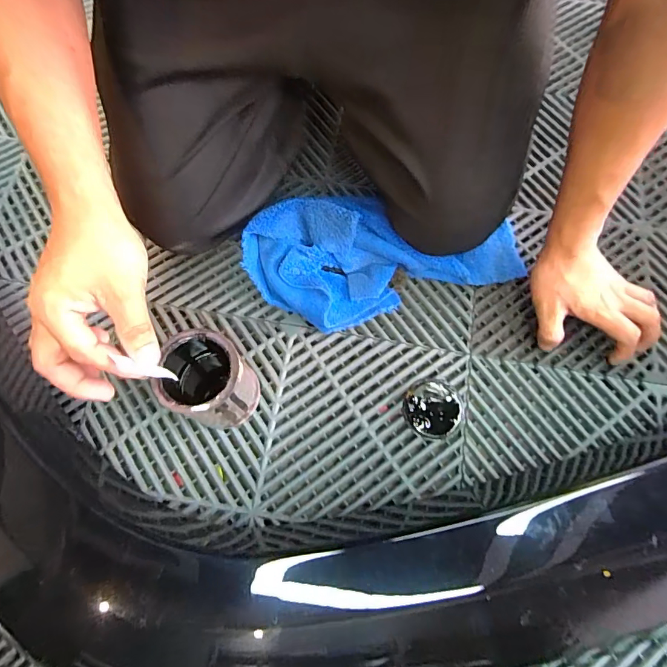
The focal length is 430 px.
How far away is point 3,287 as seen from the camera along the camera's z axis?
19.77 inches

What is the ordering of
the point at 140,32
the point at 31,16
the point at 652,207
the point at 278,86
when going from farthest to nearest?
the point at 652,207 → the point at 278,86 → the point at 140,32 → the point at 31,16

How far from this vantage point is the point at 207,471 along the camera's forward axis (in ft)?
1.446

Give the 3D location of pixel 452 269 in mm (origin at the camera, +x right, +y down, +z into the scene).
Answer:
(132, -72, 480)

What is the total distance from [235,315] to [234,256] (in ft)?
0.260

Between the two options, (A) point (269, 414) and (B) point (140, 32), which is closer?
(B) point (140, 32)

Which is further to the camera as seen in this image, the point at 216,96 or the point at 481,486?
the point at 481,486

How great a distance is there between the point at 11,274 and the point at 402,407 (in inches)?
18.97

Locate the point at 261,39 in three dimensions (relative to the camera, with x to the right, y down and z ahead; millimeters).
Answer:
(-61, -250, 368)

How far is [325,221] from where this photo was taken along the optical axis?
46.0 cm

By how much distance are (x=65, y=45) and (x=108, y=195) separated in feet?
0.312

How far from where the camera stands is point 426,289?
19.87 inches

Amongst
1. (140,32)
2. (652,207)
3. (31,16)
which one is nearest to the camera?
(31,16)

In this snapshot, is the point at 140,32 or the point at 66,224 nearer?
the point at 66,224

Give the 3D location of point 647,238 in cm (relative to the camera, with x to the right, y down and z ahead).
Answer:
(38.3, -11.6, 52.7)

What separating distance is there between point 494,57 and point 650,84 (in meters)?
0.116

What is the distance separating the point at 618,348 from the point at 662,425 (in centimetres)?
9.7

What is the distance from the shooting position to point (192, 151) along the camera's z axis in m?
0.398

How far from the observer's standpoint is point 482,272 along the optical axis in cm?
49.8

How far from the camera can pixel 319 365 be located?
47.3cm

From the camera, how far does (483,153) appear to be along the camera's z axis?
1.265 feet

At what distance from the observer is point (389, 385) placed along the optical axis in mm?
471

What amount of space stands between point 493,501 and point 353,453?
0.153 meters
